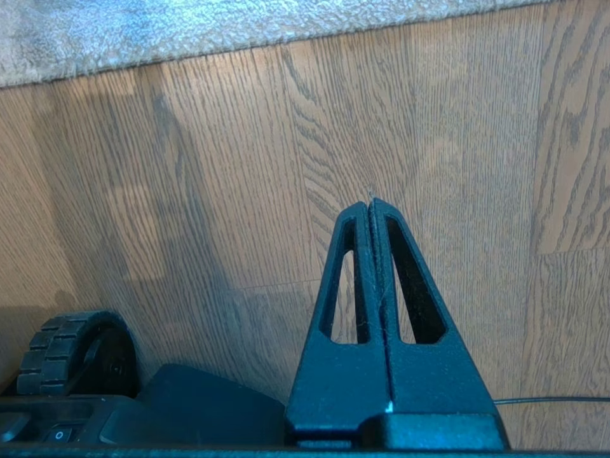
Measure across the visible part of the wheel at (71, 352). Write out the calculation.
Actual size: about 12.6 cm
Endpoints: (26, 352), (135, 353)
Size in pixels = sqrt((135 - 26)^2 + (353 - 352)^2) = 109 px
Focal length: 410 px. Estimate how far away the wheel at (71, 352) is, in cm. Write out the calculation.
Distance from the camera = focal length * actual size / size in pixels = 410 * 12.6 / 109 = 47.4 cm
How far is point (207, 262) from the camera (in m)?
0.500
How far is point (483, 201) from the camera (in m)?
0.456
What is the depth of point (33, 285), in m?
0.521
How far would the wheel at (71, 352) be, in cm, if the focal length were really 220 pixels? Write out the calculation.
Distance from the camera = focal length * actual size / size in pixels = 220 * 12.6 / 109 = 25.4 cm
